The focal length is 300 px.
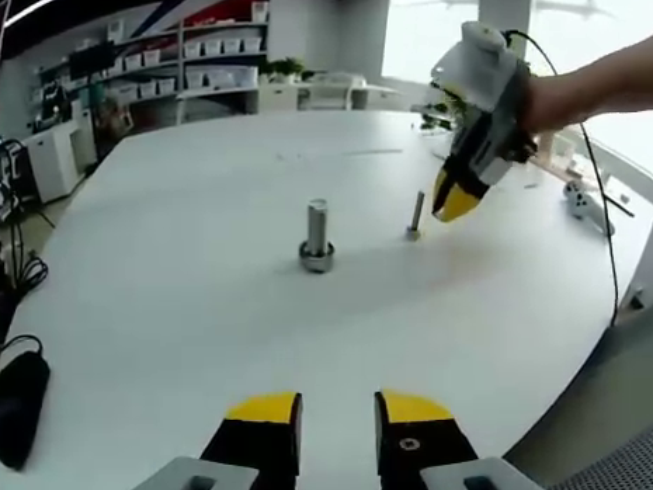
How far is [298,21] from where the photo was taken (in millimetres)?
3999

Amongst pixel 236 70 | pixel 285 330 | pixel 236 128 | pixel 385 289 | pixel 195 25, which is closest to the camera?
pixel 285 330

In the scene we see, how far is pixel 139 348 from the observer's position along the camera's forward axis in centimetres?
19.9

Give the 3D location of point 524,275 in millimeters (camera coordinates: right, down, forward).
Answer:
(241, 35, 303)

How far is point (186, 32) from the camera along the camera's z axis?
354.2 cm

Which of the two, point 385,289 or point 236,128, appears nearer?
point 385,289

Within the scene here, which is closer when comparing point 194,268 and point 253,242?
point 194,268

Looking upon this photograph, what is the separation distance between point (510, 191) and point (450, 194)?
0.376m

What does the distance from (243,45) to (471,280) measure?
520.5cm

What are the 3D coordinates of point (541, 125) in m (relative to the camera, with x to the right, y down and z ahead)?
(0.197, -0.114, 0.206)

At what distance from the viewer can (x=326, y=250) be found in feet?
0.955

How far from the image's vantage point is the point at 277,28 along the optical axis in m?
3.966

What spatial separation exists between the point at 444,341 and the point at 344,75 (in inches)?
127.30

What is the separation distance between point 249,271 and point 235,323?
68mm

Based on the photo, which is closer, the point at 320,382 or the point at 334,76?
the point at 320,382

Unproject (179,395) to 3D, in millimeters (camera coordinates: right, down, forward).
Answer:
(-105, 104, 172)

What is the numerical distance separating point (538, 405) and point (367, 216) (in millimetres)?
302

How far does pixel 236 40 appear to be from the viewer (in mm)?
3898

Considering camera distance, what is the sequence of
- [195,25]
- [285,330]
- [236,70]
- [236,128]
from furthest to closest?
[195,25]
[236,70]
[236,128]
[285,330]

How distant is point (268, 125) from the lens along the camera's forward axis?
2.834 ft

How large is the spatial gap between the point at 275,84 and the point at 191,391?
9.851 ft

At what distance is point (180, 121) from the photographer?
2771 millimetres

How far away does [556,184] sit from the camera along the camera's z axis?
0.668 meters
